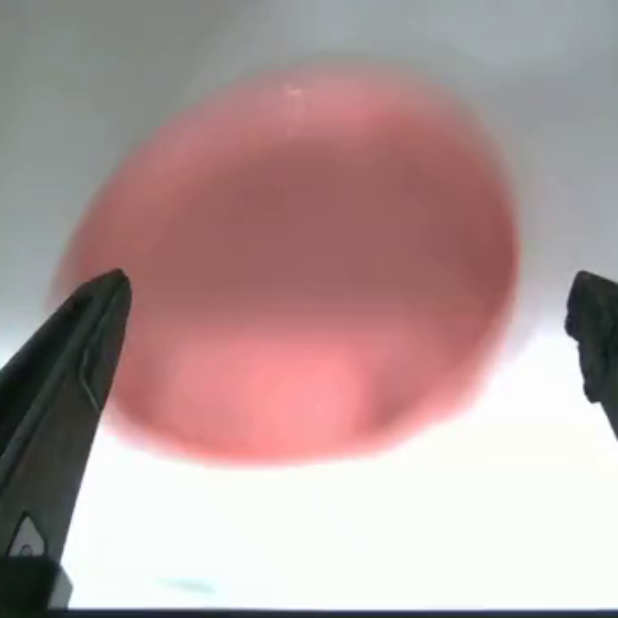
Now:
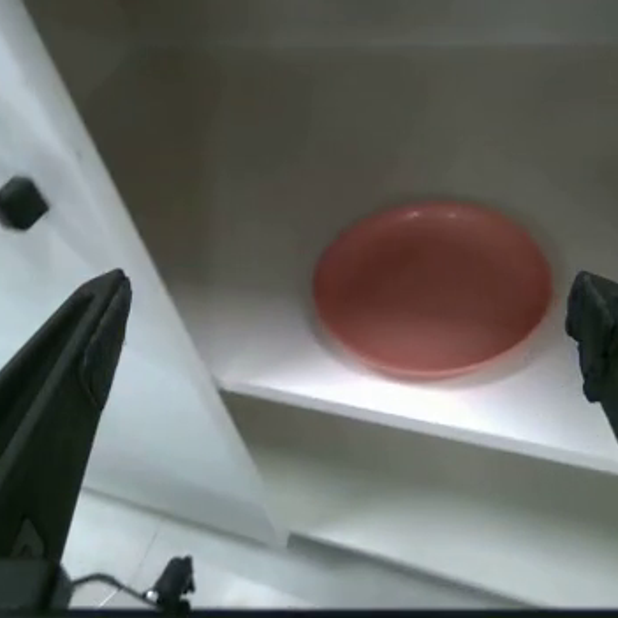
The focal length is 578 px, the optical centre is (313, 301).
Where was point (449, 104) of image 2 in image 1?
out of view
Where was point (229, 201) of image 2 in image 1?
out of view
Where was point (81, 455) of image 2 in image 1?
on the gripper
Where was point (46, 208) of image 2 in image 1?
out of view
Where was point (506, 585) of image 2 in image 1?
out of view
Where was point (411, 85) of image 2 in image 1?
out of view
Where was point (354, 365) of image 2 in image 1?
[153, 447]
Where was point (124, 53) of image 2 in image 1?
out of view
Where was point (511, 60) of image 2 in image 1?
out of view
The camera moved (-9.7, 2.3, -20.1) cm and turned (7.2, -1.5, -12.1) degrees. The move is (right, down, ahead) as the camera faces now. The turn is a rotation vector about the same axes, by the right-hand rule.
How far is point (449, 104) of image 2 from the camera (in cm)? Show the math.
In image 1: out of view, so can't triangulate
Depth ≈ 55.4 cm
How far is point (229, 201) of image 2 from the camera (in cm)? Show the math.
In image 1: out of view, so can't triangulate
Depth ≈ 54.2 cm
